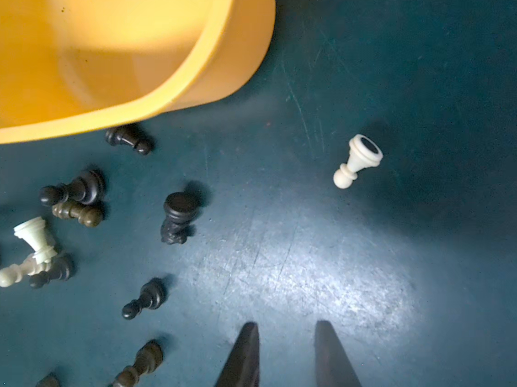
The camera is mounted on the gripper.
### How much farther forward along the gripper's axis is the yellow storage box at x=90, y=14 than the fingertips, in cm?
14.1 centimetres in the pointing direction.

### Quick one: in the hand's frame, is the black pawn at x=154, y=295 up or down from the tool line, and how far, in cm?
It's 6.2 centimetres down in the gripper's frame.

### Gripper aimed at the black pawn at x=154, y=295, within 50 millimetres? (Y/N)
N

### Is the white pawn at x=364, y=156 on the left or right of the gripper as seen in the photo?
I'd say right.

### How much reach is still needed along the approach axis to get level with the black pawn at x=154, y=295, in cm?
7.4 centimetres or so.

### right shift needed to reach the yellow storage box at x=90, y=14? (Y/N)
N

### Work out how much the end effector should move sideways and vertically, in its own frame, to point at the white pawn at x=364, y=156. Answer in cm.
It's 3.9 centimetres right and 3.1 centimetres up.

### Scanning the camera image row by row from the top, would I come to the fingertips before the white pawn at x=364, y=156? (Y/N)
N.

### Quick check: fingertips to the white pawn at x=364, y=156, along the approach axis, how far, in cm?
Estimated 6.4 centimetres.

